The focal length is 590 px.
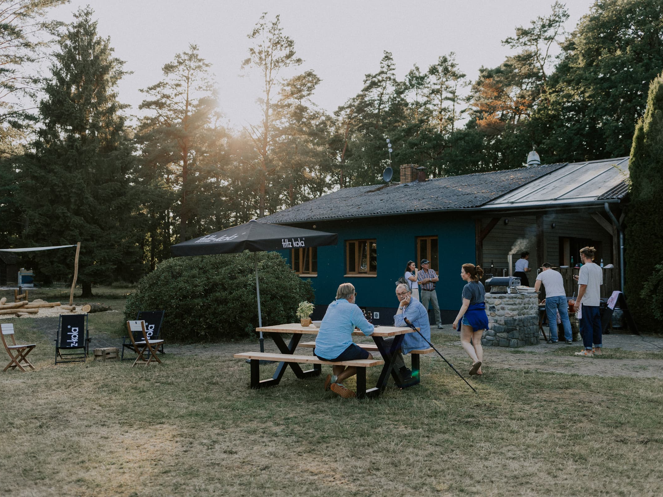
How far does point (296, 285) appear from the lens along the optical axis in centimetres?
1422

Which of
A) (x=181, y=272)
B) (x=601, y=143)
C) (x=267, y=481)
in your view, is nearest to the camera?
(x=267, y=481)

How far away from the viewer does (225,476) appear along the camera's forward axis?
13.7ft

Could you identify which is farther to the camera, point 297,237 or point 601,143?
point 601,143

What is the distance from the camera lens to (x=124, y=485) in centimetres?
401

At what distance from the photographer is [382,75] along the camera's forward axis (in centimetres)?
4110

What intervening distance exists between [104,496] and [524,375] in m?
5.73

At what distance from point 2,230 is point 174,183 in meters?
14.1

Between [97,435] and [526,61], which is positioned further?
[526,61]

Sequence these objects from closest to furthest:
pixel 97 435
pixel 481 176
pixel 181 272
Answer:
pixel 97 435, pixel 181 272, pixel 481 176

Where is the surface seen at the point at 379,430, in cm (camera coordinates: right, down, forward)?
(43, 163, 527)

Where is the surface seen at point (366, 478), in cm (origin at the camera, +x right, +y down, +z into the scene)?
(25, 160, 410)

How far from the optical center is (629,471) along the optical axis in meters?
4.19

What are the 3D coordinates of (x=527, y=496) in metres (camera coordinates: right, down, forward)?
(1.24, 1.58, 3.75)

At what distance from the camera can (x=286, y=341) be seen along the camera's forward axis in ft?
39.9

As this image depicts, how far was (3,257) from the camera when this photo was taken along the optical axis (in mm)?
40777

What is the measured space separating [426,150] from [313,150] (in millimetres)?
6742

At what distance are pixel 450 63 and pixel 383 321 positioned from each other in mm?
27446

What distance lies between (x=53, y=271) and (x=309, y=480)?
26172mm

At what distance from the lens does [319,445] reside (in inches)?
192

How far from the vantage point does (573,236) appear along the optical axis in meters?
19.0

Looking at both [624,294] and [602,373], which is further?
[624,294]

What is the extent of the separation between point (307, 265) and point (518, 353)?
10.9 m
